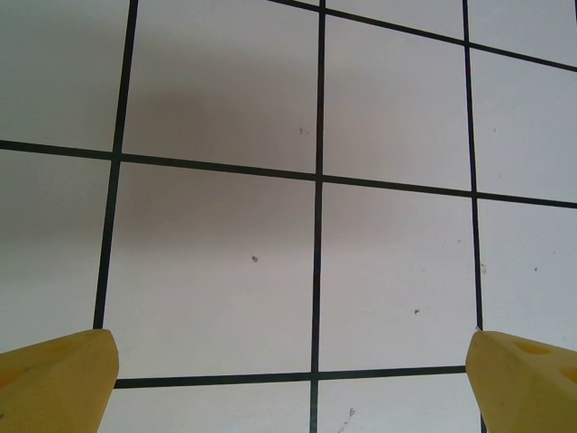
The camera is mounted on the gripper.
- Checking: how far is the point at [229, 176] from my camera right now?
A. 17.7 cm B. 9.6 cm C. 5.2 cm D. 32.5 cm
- A
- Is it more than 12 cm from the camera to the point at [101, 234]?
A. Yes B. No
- A
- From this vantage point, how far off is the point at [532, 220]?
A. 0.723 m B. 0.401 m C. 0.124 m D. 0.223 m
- D
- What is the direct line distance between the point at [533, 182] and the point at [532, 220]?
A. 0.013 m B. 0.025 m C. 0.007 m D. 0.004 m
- B
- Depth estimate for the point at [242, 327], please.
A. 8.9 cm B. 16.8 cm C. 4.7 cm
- B
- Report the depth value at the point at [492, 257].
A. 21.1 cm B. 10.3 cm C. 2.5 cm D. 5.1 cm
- A
